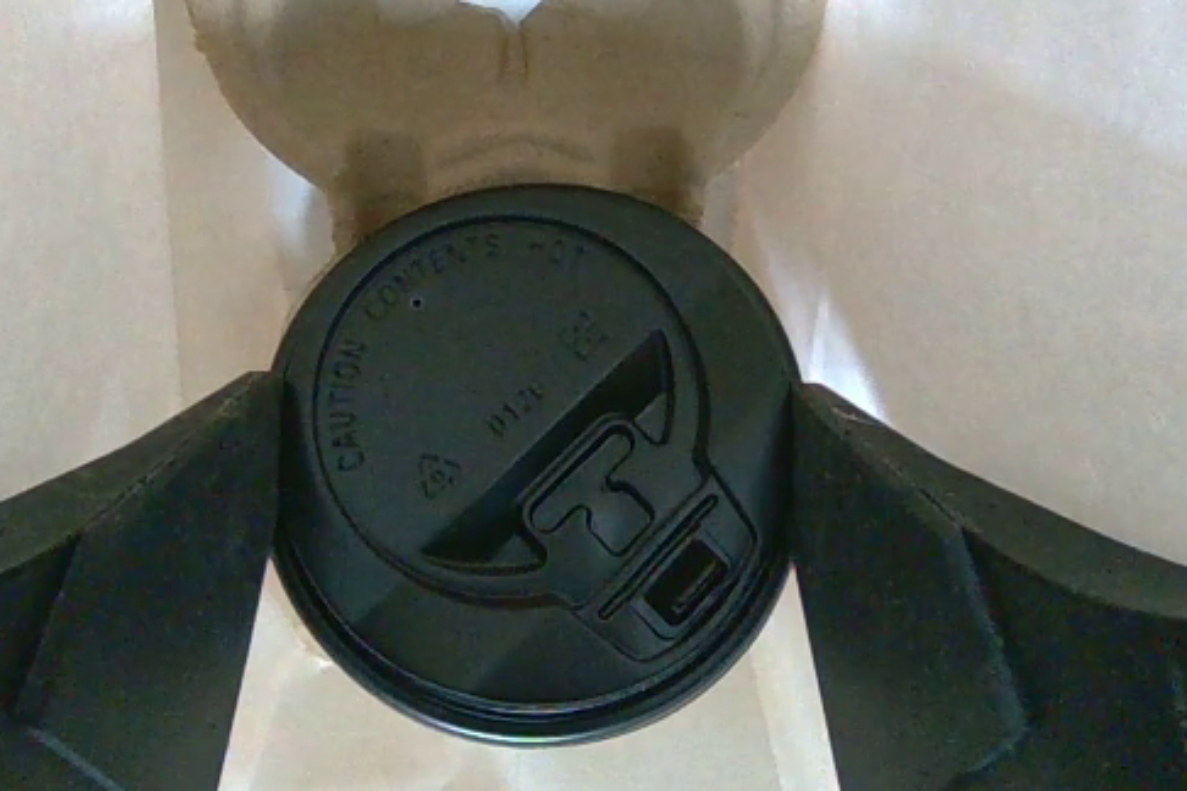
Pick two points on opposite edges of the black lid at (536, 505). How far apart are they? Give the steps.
Physical span ≈ 8.1 cm
Opposite edges: (536, 189), (536, 740)
Span in the image = 740 - 189 = 551 px
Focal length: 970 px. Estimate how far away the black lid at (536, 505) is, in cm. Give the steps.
Depth = focal length · physical span / span in the image = 970 · 8.1 / 551 = 14.3 cm
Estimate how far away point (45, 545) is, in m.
0.079
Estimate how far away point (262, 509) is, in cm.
13.1
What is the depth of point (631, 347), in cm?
14.8
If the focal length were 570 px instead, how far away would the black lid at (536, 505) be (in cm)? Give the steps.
Depth = focal length · physical span / span in the image = 570 · 8.1 / 551 = 8.4 cm
